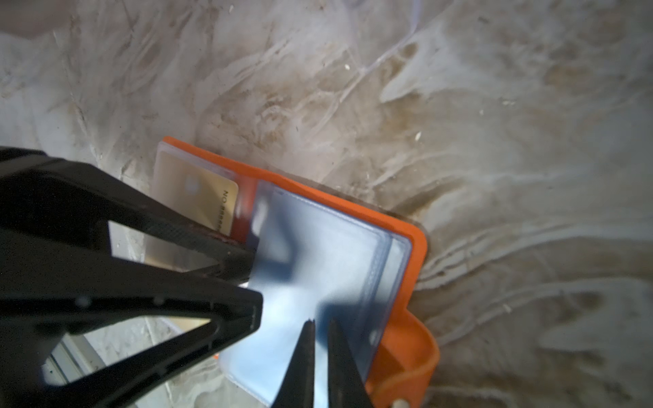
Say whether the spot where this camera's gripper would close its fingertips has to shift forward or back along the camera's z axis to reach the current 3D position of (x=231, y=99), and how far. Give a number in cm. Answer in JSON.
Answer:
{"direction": "forward", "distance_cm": 2.8}

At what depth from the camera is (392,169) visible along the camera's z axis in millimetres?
89

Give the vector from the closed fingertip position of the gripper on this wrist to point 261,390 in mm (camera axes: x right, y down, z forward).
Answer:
(-29, 34, 15)

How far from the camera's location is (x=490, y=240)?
7.7 cm

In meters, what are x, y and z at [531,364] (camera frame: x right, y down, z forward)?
(0.068, 0.049, 0.074)

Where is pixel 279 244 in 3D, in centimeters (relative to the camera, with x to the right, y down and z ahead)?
(-1.9, 1.8, 10.3)

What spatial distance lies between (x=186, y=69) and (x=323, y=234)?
0.126 metres

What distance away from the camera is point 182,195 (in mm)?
117

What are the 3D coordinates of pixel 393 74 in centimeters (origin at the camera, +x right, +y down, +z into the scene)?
(2.7, -4.6, 8.8)

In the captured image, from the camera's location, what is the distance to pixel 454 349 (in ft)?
0.272

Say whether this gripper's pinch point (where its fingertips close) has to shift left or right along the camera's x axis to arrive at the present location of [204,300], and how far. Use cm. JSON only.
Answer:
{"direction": "left", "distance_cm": 3.6}

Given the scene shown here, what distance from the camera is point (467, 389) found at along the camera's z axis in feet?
0.268

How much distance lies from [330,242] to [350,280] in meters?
0.016

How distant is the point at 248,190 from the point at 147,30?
0.446ft

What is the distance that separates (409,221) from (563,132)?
5.1cm

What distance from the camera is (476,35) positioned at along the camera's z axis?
0.251 ft

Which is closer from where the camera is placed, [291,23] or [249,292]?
[249,292]

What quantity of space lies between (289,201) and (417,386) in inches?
3.19

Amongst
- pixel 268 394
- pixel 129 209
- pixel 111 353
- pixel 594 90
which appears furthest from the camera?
pixel 111 353

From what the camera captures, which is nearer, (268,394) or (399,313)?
(399,313)

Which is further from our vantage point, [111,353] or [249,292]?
[111,353]

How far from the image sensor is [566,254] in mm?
69

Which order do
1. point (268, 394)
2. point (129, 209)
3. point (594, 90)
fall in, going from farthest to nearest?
point (268, 394)
point (129, 209)
point (594, 90)

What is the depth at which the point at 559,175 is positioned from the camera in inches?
2.73

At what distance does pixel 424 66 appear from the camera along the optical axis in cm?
8.3

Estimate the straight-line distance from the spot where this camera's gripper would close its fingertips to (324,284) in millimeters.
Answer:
18
